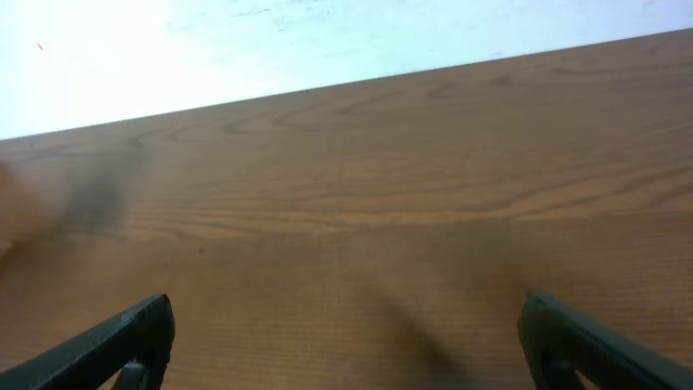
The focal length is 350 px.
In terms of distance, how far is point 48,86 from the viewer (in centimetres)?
70.9

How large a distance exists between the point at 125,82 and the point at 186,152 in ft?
0.88

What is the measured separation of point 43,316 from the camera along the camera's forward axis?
34.0 centimetres

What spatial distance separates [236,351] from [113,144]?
0.55 meters

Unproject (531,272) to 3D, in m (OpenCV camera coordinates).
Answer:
(0.140, 0.059, 0.261)

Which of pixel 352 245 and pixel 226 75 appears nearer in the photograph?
pixel 352 245

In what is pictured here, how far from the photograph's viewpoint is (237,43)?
0.59 metres

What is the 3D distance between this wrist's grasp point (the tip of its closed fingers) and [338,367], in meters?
0.17

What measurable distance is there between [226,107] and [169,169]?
7.42 inches

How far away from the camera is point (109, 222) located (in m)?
0.44

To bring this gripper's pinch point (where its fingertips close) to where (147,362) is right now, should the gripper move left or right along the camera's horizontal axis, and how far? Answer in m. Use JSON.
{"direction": "left", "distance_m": 0.048}

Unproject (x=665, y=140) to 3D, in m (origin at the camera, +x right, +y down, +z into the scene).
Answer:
(0.309, -0.051, 0.334)

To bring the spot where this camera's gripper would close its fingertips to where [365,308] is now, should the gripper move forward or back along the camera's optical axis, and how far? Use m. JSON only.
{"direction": "forward", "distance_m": 0.175}

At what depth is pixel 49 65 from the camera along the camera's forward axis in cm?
67.8

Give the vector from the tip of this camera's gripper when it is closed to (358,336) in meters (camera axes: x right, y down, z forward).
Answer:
(0.012, 0.069, 0.159)

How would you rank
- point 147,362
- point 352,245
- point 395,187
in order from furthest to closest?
point 395,187 → point 352,245 → point 147,362

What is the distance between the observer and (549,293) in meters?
0.25

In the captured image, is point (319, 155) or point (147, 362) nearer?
point (147, 362)

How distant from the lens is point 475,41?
1.753ft

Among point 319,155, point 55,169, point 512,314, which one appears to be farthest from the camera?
point 55,169

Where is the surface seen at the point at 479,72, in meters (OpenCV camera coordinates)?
(0.205, -0.183, 0.529)

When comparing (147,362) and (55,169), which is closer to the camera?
(147,362)

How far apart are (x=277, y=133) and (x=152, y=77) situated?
324 mm

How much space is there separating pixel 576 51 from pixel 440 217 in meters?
0.39

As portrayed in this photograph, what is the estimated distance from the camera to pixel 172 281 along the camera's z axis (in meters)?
0.34

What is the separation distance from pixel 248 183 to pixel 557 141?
1.160 feet

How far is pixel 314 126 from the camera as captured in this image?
51.6 centimetres
